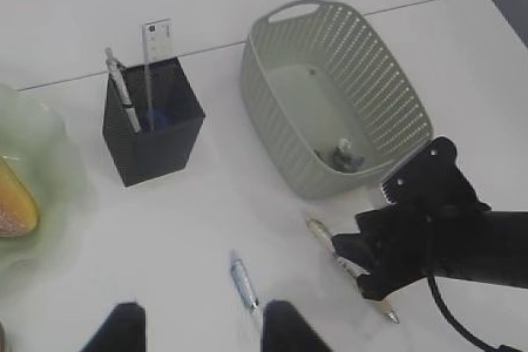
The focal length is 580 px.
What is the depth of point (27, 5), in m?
0.71
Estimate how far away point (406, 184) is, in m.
0.46
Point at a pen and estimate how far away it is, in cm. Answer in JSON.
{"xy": [323, 234], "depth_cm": 64.0}
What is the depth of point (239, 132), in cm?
68.7
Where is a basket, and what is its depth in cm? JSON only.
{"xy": [323, 81], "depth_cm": 74.3}
